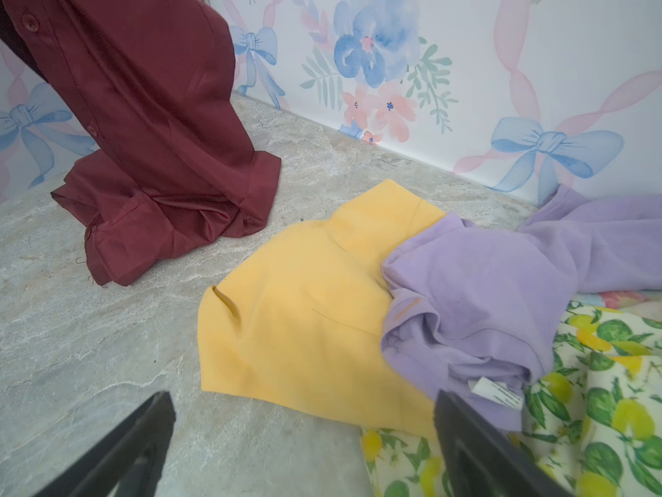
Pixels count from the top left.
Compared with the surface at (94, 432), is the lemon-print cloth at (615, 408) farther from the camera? no
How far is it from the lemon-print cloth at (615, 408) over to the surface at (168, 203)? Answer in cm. Somewhere around 46.0cm.
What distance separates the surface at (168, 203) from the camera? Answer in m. It's roughly 0.355m from the lens.
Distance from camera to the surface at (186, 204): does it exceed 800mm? no
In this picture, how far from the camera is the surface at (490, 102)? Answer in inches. The camera is 17.0in from the surface at (490, 102).
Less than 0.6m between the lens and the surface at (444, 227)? yes
